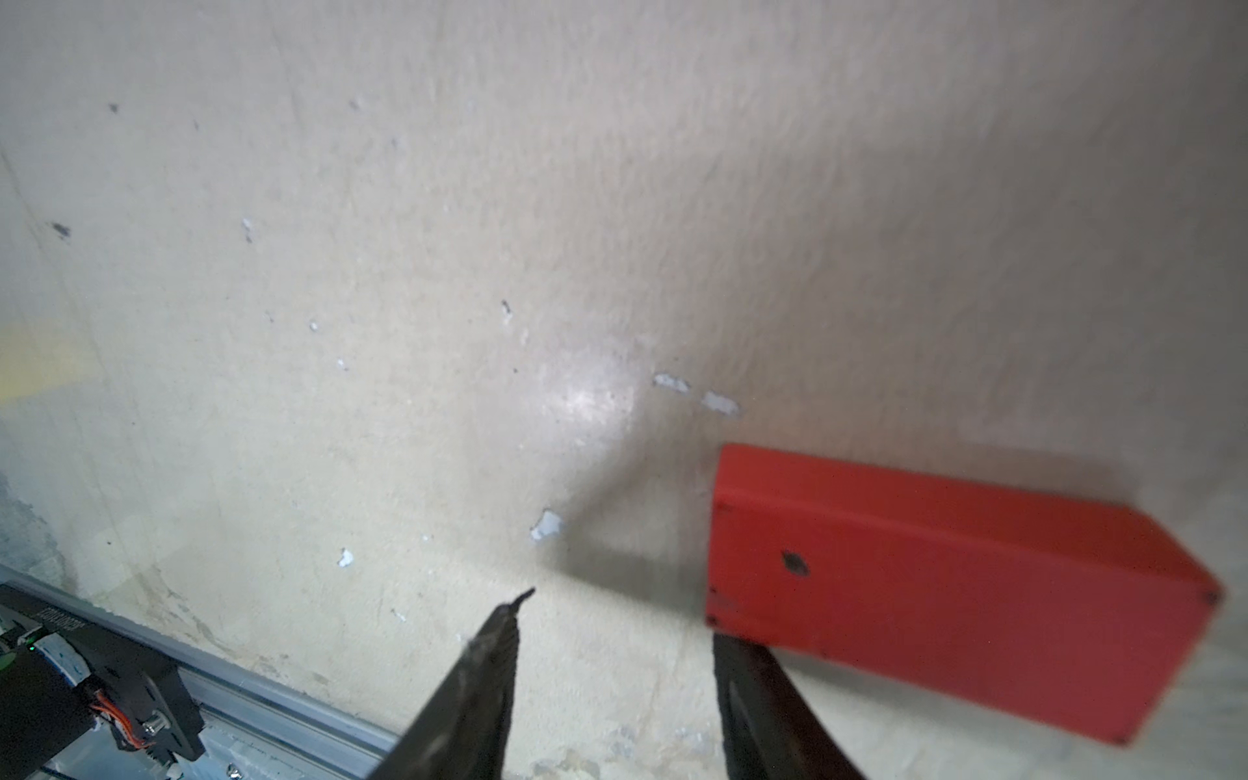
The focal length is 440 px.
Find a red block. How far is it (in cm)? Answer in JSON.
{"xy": [1024, 602], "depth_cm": 5.8}
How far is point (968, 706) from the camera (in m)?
0.084
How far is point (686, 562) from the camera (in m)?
0.094
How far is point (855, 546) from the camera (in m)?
0.064
